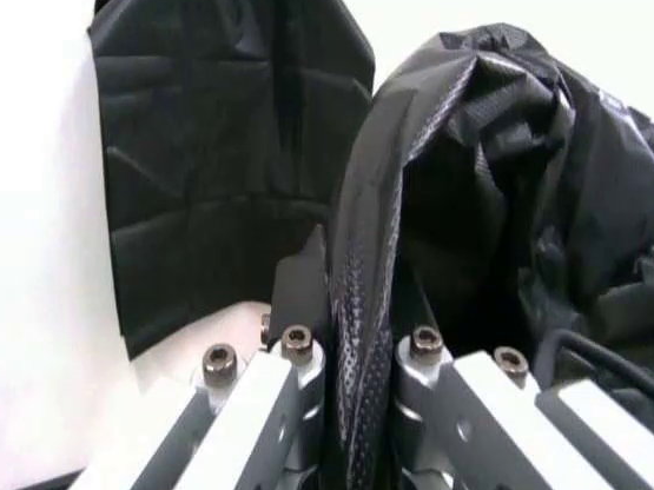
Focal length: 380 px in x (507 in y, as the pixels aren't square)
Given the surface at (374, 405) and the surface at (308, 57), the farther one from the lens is the surface at (308, 57).
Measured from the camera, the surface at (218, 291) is 47.7 centimeters away.
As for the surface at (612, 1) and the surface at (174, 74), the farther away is the surface at (612, 1).
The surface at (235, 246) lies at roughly 47.0 centimeters from the camera.
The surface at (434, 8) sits 53.3 centimeters from the camera.
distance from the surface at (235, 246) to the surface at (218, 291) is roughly 4.9 centimeters
